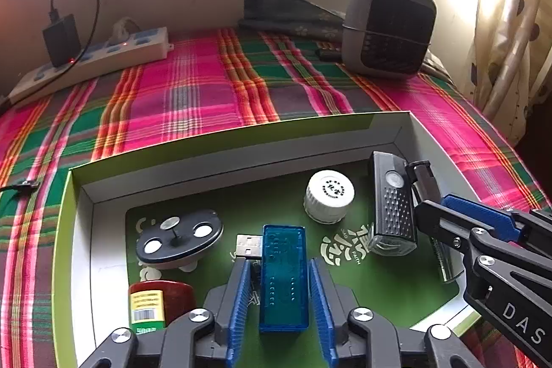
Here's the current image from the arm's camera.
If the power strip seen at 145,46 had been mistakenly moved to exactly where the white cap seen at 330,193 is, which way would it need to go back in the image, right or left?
Left.
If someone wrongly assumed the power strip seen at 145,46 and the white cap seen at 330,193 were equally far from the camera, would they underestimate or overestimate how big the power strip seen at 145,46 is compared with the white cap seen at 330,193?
Underestimate.
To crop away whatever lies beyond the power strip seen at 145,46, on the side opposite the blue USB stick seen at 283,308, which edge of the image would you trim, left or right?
Left.
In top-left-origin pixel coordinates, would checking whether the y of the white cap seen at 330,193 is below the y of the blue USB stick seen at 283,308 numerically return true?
Yes.
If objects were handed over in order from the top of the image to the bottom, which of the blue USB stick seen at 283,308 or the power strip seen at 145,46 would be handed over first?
The power strip.
